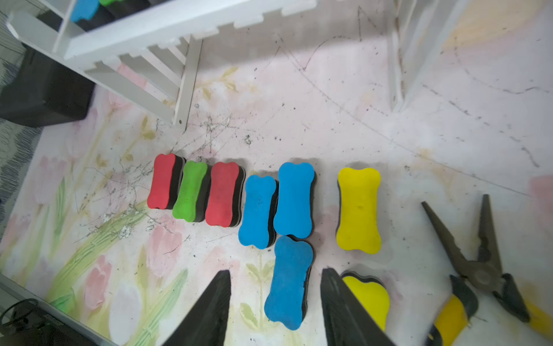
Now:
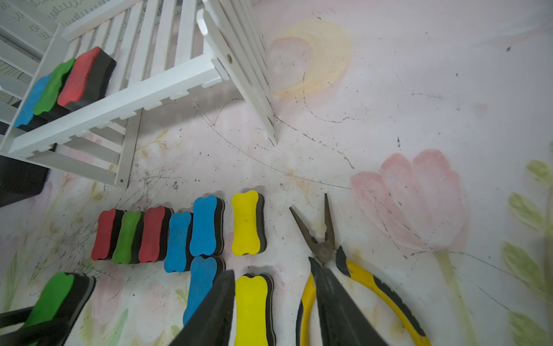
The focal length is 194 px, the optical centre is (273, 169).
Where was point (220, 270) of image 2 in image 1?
[313, 259]
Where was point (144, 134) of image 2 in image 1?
[206, 68]
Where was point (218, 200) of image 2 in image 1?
[314, 171]
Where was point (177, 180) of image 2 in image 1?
[250, 133]
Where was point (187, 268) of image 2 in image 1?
[270, 246]
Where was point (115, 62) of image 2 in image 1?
out of view
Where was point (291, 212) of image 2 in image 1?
[425, 209]
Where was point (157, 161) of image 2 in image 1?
[223, 106]
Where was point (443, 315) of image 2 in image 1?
out of view
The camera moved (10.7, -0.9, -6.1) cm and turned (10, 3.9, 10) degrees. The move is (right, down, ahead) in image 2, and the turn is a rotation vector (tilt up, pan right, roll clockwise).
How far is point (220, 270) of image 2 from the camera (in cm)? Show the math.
In image 1: (313, 259)
Lens distortion: small, but non-square pixels can throw off triangulation
Estimated depth ~ 23.3 cm
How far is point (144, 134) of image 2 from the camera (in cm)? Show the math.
In image 1: (206, 68)
Lens distortion: small, but non-square pixels can throw off triangulation
Estimated depth ~ 38.4 cm
